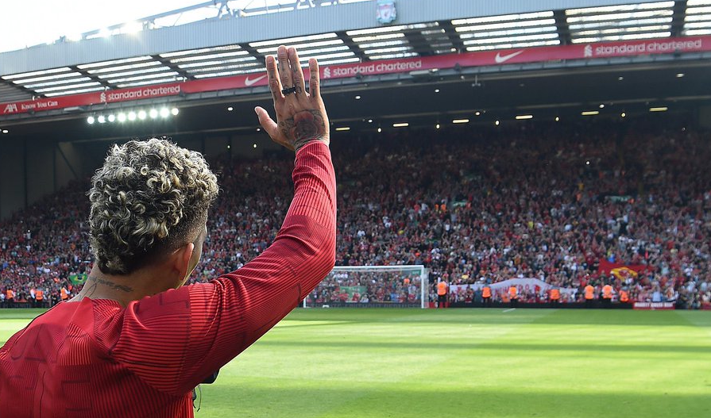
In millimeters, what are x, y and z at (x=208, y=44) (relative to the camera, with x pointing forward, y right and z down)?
(32281, -6084, -6838)

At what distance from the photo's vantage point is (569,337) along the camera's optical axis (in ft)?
60.0

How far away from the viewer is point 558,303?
34.0 m

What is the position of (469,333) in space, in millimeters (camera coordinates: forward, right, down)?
(19613, 2837, 3100)

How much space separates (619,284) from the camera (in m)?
34.0

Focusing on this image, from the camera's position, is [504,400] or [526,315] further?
[526,315]

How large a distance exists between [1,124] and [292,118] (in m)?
43.4

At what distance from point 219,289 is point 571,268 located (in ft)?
115

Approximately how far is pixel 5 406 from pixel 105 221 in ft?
1.61

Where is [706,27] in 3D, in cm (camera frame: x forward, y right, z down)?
(3188, 1399, -726)

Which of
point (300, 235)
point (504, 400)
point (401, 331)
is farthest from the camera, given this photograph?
point (401, 331)

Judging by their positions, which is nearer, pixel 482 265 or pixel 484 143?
pixel 482 265

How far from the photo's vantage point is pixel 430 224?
4105cm

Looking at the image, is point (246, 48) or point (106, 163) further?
point (246, 48)

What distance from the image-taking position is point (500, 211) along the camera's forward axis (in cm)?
4044

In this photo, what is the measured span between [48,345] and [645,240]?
3701 cm

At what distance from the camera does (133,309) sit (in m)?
1.69

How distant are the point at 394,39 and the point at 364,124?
48.8 feet

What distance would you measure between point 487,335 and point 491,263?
18296 mm

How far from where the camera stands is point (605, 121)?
1720 inches

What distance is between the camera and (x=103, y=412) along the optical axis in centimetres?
167

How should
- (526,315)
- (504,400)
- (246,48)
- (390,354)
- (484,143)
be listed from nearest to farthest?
(504,400)
(390,354)
(526,315)
(246,48)
(484,143)

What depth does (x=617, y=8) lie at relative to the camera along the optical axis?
29461 millimetres
